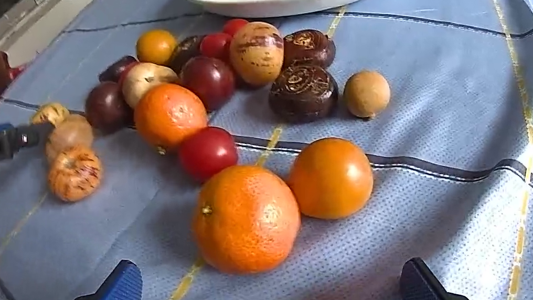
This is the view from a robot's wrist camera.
- Determine whether the orange near (245, 221) or the tan fruit near (368, 89) is closer to the camera.
- The orange.
- Could you tell me the width of the orange near (245, 221)?
- 4.4cm.
- How far do you reckon the orange near (245, 221) is from the tan fruit near (368, 89)?
- 10.8cm.
